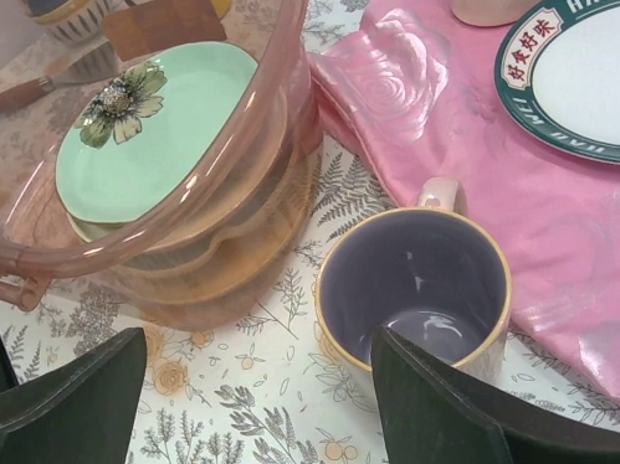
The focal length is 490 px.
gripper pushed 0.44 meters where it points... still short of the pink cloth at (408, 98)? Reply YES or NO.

NO.

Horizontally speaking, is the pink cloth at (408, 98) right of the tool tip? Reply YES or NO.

YES.

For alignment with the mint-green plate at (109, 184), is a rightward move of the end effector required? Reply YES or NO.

NO.

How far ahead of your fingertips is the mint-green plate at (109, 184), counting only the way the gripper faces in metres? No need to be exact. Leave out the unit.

0.24

